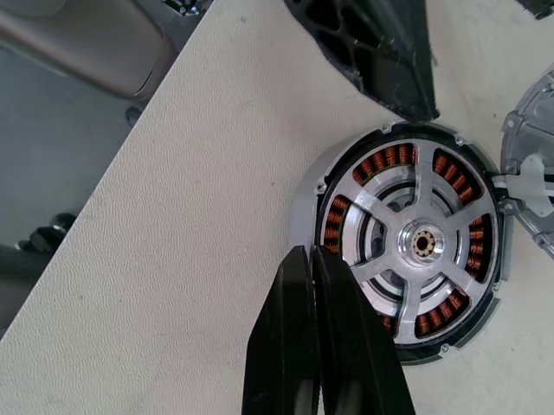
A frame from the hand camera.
In camera coordinates, the spot at pixel 346,214 has a depth of 122 millimeters.
Between the spot at pixel 532,373 and the spot at pixel 237,211, the one lying at greater depth is the spot at pixel 532,373.
In this image, the depth of the spot at pixel 37,369 is roughly 119 millimeters.
Between the spot at pixel 255,107 and the spot at pixel 313,197, the one lying at greater depth is the spot at pixel 255,107.
The camera sees the spot at pixel 88,383 at a depth of 123 millimeters.
